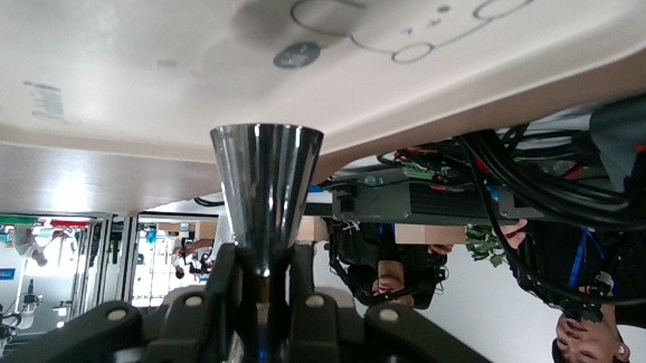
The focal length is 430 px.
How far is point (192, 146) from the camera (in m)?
0.35
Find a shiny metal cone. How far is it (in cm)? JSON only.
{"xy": [267, 161], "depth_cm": 14.2}
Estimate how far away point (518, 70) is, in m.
0.17
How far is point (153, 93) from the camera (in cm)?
22.1
